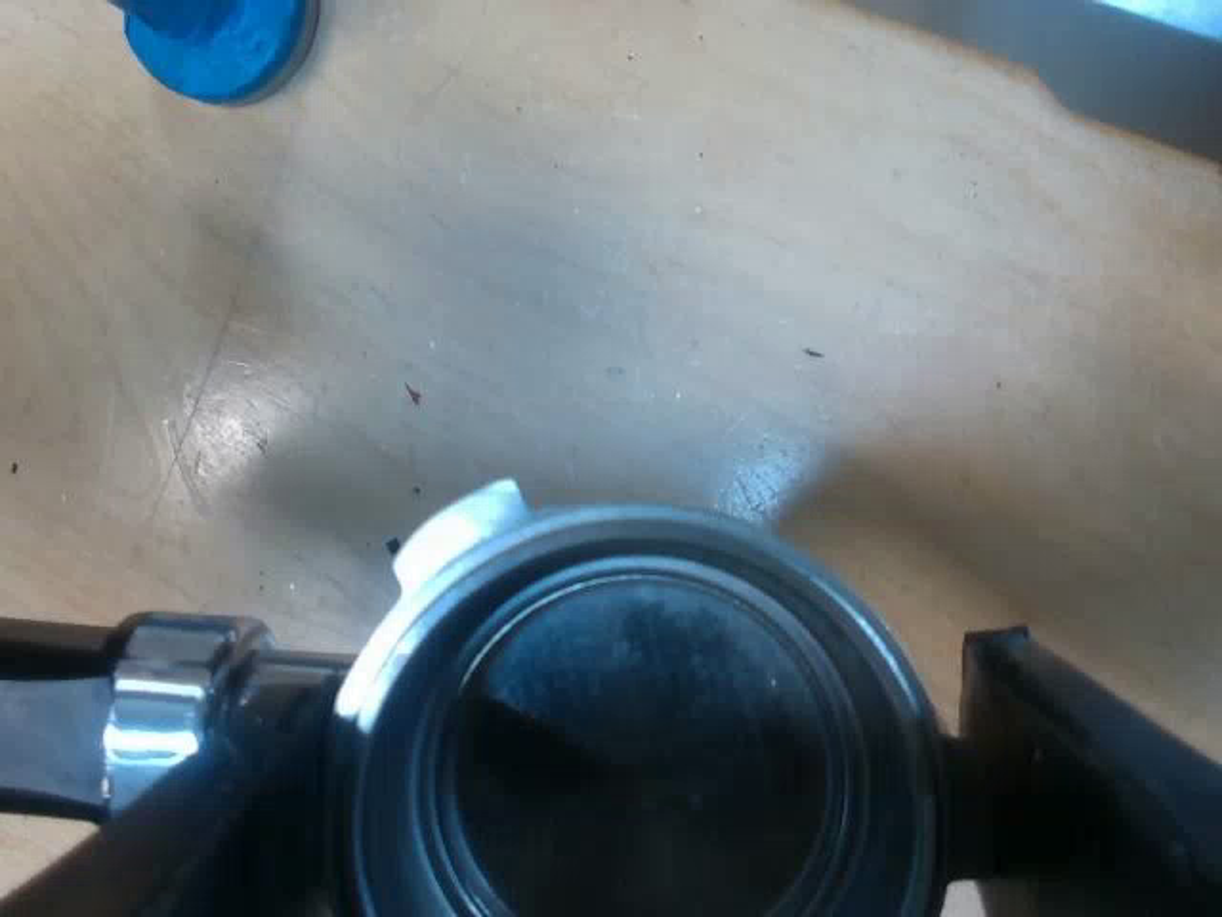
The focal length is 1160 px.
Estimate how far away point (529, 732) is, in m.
0.12
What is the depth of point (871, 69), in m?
0.27
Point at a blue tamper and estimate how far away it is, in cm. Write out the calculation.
Position in the image: (220, 42)
Endpoints: (134, 53), (308, 53)
Size in the image = 308 − 134 = 174 px
Physical size ≈ 4.4 cm
Depth = focal length × physical size / size in the image = 1160 × 4.4 / 174 = 29.3 cm
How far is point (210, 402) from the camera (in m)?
0.31
